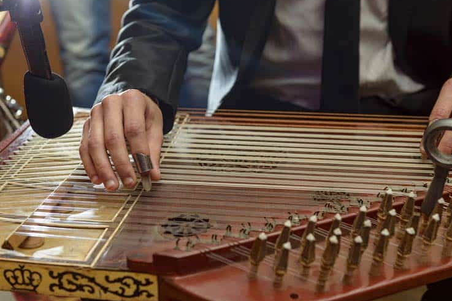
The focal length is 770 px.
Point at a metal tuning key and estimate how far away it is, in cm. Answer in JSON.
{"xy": [445, 159], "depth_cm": 72.8}
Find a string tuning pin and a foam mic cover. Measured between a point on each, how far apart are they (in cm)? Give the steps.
String tuning pin: at (327, 261), depth: about 70.9 cm
Foam mic cover: at (48, 105), depth: about 78.0 cm
Gap across the image: about 31.3 cm
Depth gap = 78.0 - 70.9 = 7.1 cm
Straight-line distance = sqrt(gap across the image^2 + depth gap^2) = sqrt(31.3^2 + 7.1^2) = 32.1 cm
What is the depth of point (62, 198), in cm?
85.0
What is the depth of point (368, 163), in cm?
91.6
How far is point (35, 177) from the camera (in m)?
0.908
